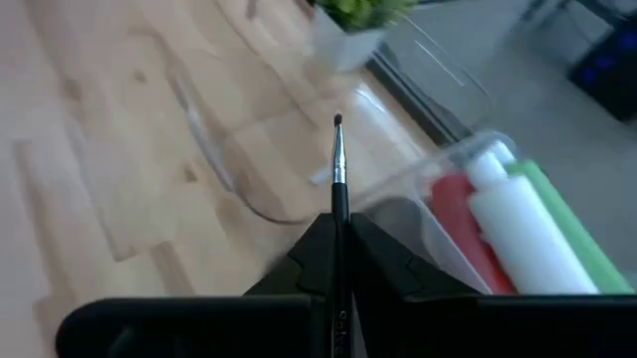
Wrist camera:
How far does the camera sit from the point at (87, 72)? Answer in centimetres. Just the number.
35.5
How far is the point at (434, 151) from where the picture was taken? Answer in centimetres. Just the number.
40.1
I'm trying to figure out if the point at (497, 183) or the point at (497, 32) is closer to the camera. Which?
point at (497, 183)
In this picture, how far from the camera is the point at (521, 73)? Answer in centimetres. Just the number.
214.3
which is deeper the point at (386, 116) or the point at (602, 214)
point at (602, 214)
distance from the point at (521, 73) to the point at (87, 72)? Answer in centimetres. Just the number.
247.9
